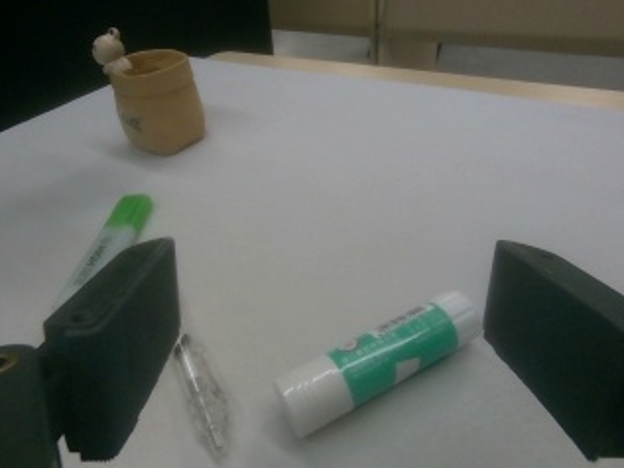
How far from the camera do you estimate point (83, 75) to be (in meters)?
0.900

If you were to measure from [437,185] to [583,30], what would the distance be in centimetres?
148.4

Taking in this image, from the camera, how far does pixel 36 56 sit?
0.802m

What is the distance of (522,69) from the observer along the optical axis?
2160mm

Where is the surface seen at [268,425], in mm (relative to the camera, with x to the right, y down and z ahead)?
(-19, 84, 186)

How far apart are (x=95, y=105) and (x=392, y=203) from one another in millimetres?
408

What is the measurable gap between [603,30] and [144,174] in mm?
1591

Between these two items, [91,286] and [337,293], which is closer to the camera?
[91,286]

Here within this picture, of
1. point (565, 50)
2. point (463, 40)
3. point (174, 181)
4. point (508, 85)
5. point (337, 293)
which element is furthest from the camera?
point (463, 40)

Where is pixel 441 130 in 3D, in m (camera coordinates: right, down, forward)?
(0.115, -0.092, 0.385)

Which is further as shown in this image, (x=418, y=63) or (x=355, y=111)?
(x=418, y=63)

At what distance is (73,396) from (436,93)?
454 mm

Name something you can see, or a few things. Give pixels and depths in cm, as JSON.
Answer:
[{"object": "glue stick", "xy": [382, 360], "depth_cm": 18.1}]

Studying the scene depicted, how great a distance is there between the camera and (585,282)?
79mm

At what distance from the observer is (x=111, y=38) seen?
36.1cm

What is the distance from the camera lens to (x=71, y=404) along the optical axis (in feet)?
0.201

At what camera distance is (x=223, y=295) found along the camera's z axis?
0.816 ft

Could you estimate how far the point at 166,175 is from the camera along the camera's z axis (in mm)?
365
